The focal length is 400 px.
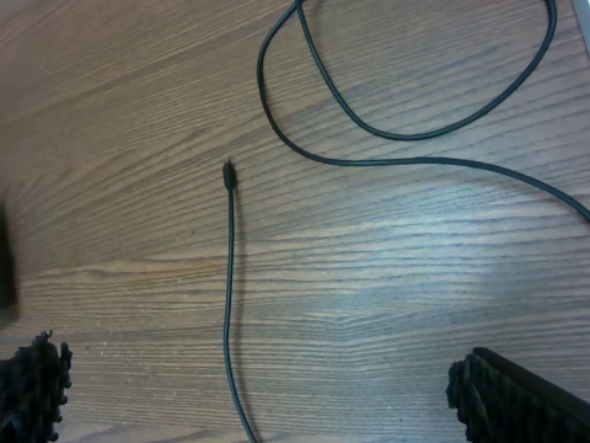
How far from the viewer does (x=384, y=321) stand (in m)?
0.314

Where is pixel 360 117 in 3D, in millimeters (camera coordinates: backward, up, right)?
(-342, 88, 55)

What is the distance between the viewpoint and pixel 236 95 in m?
0.388

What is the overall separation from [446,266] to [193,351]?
0.767 feet

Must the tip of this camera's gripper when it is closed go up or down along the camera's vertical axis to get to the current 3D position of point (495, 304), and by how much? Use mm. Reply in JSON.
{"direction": "down", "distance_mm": 24}

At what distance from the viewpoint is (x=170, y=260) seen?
390 mm

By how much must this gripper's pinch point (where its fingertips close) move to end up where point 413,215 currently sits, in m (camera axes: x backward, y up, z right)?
(-0.222, 0.039, 0.098)

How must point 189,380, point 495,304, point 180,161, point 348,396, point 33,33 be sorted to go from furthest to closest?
point 33,33, point 180,161, point 189,380, point 348,396, point 495,304

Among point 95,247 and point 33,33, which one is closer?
point 95,247

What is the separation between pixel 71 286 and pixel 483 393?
0.450m

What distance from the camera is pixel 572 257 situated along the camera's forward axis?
278 millimetres

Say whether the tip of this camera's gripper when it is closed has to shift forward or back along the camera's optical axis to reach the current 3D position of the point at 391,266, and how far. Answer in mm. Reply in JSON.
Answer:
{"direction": "forward", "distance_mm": 223}

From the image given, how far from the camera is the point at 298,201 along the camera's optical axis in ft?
1.152

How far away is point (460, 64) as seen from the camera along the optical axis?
319 millimetres

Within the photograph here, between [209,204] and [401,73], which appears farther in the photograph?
[209,204]

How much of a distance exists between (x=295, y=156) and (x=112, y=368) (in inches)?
11.16

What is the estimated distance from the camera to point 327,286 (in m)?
0.333

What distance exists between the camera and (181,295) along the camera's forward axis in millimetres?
380

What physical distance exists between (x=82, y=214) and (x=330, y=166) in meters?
0.290

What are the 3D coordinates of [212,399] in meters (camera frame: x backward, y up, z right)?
(-0.355, -0.160, -0.075)

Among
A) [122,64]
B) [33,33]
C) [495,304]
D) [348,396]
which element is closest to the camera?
[495,304]

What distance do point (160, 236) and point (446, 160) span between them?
27.4 cm

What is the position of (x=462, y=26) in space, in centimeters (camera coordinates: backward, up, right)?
(-32.3, 15.5, 13.3)

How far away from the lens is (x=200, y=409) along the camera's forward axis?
0.357m

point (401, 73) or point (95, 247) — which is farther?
point (95, 247)

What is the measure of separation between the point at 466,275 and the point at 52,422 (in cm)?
27.9

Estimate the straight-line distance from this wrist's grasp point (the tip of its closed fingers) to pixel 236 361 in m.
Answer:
0.276
